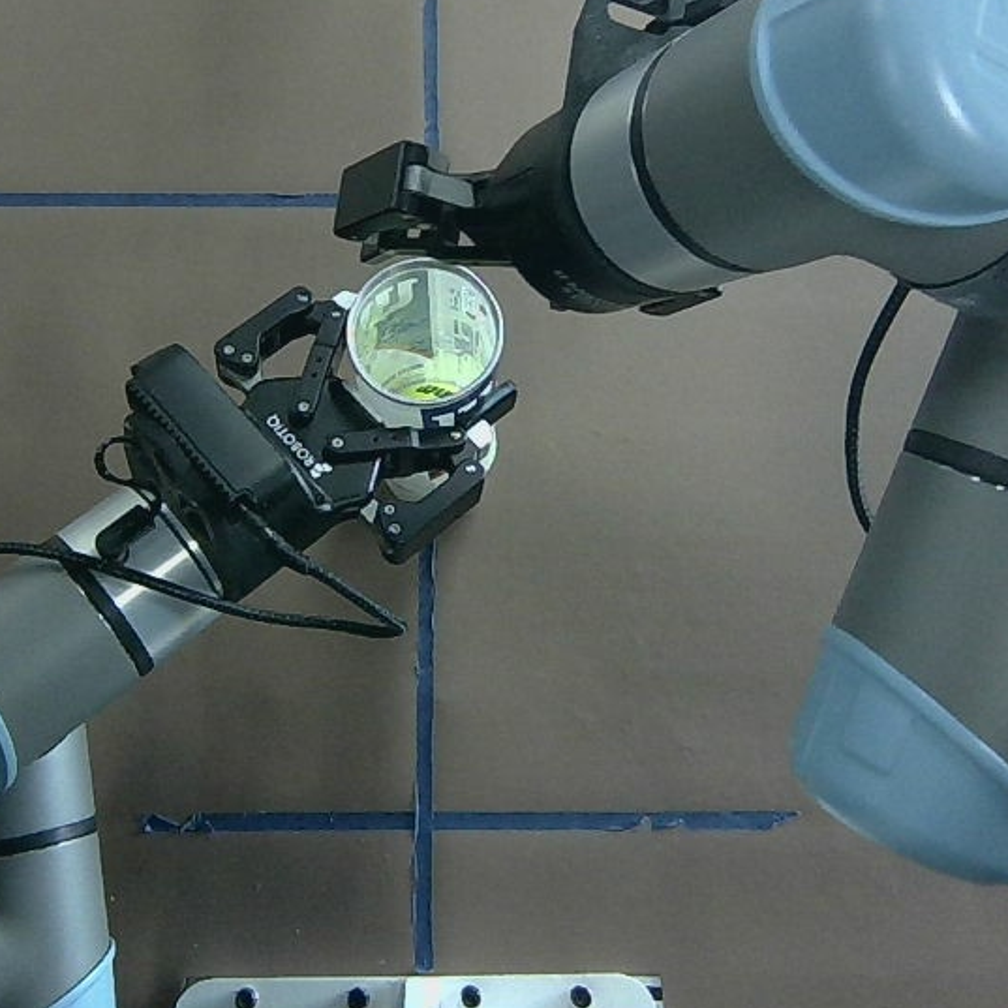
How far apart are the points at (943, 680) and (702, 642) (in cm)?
45.6
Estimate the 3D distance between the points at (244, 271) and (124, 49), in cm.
19.6
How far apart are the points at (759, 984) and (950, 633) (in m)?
0.472
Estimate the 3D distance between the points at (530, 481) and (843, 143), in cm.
53.8
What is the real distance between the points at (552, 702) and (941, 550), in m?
0.464
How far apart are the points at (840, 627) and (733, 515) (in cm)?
44.9
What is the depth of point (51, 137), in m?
0.914
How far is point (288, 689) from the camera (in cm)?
78.4
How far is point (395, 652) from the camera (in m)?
0.788
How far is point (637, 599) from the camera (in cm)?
79.9
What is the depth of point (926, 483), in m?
0.363
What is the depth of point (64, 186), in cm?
89.9
